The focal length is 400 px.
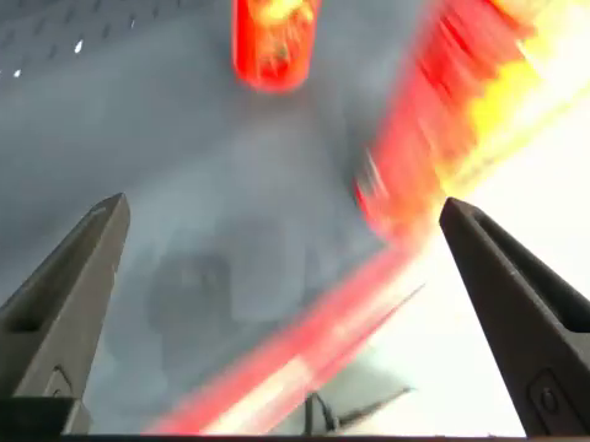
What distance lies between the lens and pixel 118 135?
30.3 cm

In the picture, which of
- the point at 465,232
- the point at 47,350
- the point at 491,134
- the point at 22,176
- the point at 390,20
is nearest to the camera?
the point at 47,350

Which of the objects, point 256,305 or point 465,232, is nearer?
point 465,232

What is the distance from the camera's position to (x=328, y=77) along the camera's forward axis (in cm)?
35.1

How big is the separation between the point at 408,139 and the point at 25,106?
301mm

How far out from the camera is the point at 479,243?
0.358 feet

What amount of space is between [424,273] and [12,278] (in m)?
0.275

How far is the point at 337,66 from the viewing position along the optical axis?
359 mm

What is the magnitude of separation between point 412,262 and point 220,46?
252mm

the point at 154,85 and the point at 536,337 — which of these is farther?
the point at 154,85

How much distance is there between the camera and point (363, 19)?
39.5cm

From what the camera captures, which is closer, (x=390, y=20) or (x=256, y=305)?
(x=256, y=305)

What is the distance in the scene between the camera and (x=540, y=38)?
160mm

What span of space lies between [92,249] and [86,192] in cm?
20.9

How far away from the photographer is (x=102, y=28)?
34.0cm

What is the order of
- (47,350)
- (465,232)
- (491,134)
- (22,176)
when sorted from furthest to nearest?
(22,176)
(491,134)
(465,232)
(47,350)

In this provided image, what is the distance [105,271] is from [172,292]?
0.149m

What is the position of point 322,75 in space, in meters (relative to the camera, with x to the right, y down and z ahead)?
(0.024, -0.126, 0.352)

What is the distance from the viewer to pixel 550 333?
0.274 feet

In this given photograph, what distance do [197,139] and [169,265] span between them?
0.107m

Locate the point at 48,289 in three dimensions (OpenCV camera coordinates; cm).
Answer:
(-5.4, 1.5, 8.3)

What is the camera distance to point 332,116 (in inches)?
12.96

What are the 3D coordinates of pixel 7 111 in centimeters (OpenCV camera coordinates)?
(-23.4, -9.0, 30.7)
